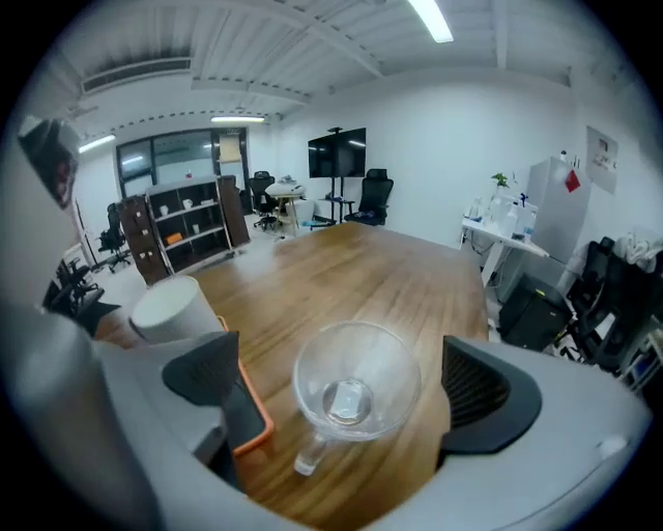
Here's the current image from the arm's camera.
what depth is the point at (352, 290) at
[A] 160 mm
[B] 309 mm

[B] 309 mm

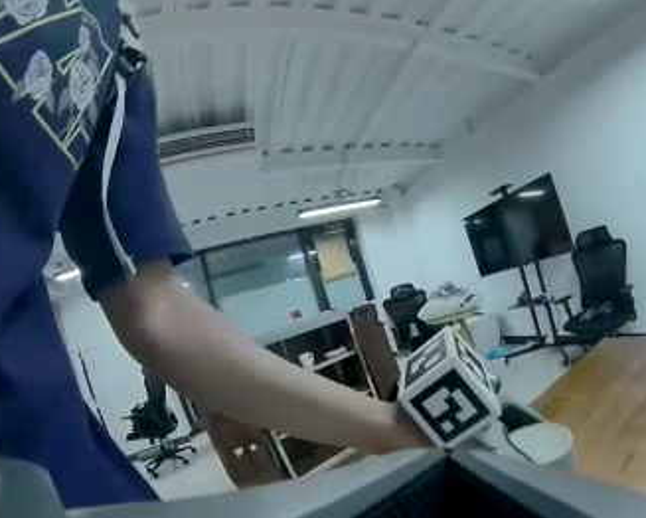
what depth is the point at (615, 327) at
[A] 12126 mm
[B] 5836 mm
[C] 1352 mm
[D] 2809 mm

[C] 1352 mm

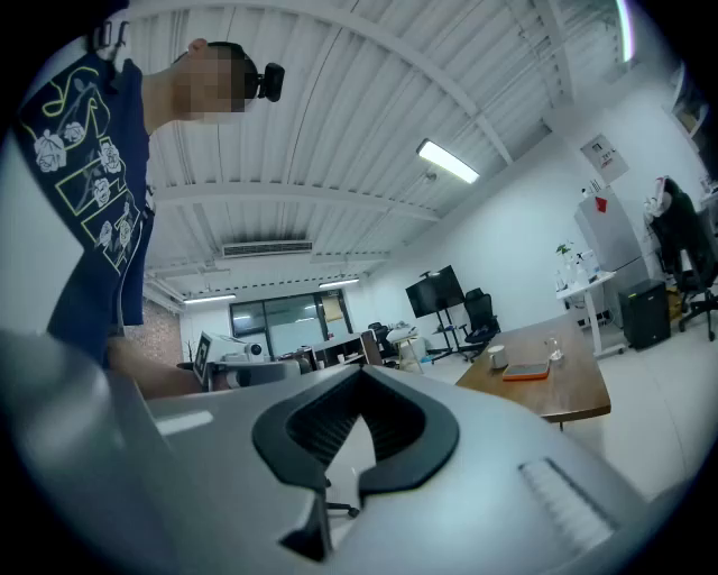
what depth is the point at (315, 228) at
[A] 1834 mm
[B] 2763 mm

[B] 2763 mm

